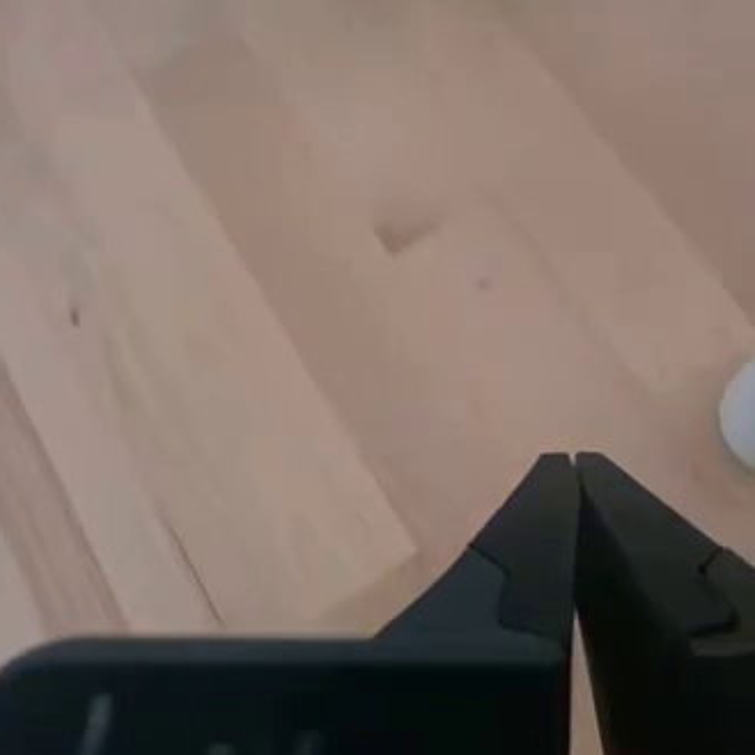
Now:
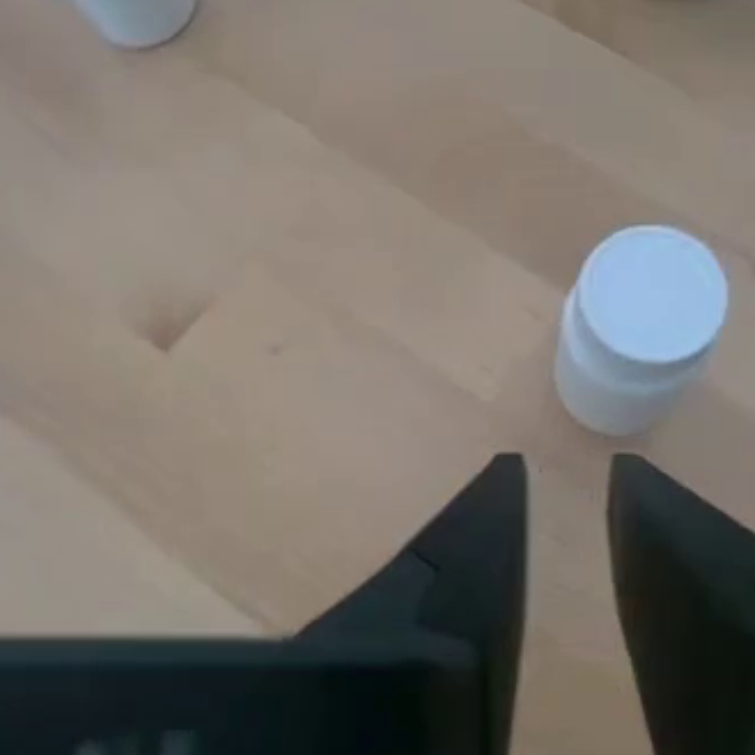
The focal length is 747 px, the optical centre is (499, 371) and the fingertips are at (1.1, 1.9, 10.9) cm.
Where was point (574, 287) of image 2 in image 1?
out of view
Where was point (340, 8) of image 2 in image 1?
out of view
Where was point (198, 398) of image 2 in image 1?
[407, 306]
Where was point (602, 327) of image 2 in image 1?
out of view
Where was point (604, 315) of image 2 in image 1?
out of view
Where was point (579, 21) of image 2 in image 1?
out of view
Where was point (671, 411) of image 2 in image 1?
out of view
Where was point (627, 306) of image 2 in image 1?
out of view
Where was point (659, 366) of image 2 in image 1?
out of view
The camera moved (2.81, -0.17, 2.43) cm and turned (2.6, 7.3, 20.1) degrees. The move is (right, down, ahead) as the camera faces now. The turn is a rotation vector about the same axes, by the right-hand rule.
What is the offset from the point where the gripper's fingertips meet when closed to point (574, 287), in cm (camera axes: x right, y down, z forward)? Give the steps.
Same point in image 1: out of view, so can't triangulate
Depth by eye ≈ 19.3 cm
Right of the camera = (x - centre x) * depth / focal length = (574 - 499) * 19.3 / 747 = 1.9 cm
Down from the camera = (y - centre y) * depth / focal length = (287 - 371) * 19.3 / 747 = -2.2 cm
From the fingertips = (right, down, depth) - fingertips = (1.9, -2.2, 19.3) - (1.1, 1.9, 10.9) = (0.8, -4.1, 8.4) cm
If I closed now, would that point be between the fingertips? no
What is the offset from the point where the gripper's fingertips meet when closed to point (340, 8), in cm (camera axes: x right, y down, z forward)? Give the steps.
Same point in image 1: out of view, so can't triangulate
Depth by eye ≈ 30.5 cm
Right of the camera = (x - centre x) * depth / focal length = (340 - 499) * 30.5 / 747 = -6.5 cm
Down from the camera = (y - centre y) * depth / focal length = (8 - 371) * 30.5 / 747 = -14.8 cm
From the fingertips = (right, down, depth) - fingertips = (-6.5, -14.8, 30.5) - (1.1, 1.9, 10.9) = (-7.6, -16.7, 19.6) cm
If I closed now, would that point be between the fingertips? no
